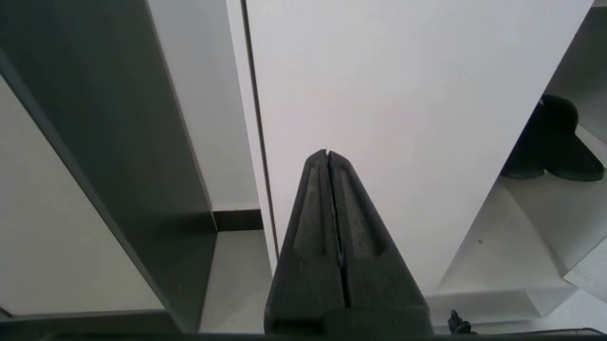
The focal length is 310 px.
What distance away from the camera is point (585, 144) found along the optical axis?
47.3 cm

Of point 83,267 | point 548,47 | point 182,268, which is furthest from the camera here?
point 182,268

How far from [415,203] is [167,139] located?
1.343 feet

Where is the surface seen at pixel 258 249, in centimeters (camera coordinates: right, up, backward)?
(-10.7, -18.6, -76.0)

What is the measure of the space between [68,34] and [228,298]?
557 millimetres

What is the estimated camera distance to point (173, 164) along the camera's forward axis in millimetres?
549

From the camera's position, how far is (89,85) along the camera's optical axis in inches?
13.32

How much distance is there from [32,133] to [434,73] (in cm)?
36.9

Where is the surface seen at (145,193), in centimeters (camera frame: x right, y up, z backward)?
(-22.7, -2.9, -44.8)

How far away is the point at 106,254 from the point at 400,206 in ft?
1.274

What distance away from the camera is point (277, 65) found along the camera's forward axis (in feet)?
0.836

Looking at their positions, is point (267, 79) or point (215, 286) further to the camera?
point (215, 286)

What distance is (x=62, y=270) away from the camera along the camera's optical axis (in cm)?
43.2

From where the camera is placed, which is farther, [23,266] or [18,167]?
[23,266]

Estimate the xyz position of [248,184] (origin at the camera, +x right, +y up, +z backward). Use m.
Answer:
(-0.125, -0.024, -0.717)

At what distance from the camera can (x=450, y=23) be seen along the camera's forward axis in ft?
0.788

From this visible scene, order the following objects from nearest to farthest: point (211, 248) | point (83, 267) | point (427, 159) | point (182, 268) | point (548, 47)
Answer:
point (548, 47)
point (427, 159)
point (83, 267)
point (182, 268)
point (211, 248)

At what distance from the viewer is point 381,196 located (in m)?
0.364

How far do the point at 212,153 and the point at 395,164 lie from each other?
434 mm

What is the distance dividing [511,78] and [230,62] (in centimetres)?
41.7

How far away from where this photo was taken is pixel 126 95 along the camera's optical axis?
0.409 metres

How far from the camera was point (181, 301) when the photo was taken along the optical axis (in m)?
0.555

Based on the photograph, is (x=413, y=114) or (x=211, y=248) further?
(x=211, y=248)
